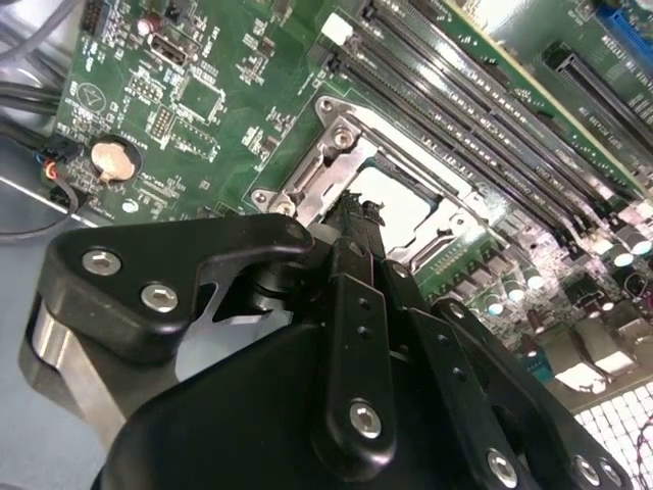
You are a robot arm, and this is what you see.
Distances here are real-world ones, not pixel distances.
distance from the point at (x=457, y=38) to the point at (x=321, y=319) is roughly 109 mm
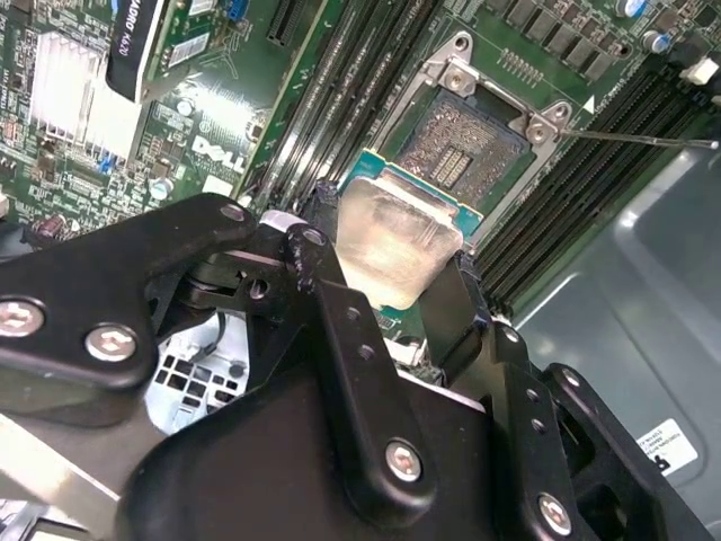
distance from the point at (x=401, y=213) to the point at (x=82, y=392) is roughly 102 mm
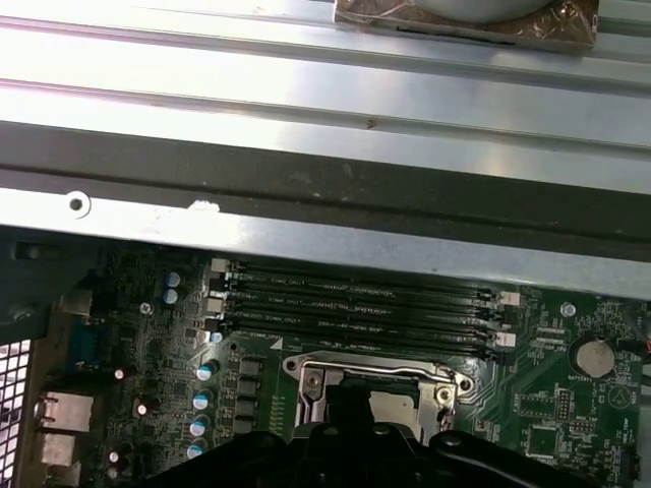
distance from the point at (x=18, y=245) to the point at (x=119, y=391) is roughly 115 mm
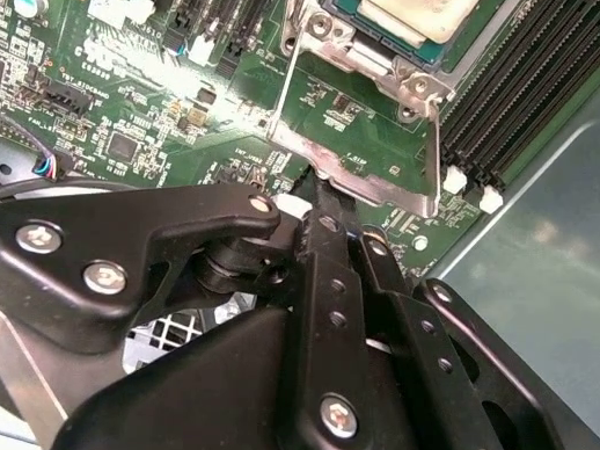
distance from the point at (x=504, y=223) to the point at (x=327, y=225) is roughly 122 mm
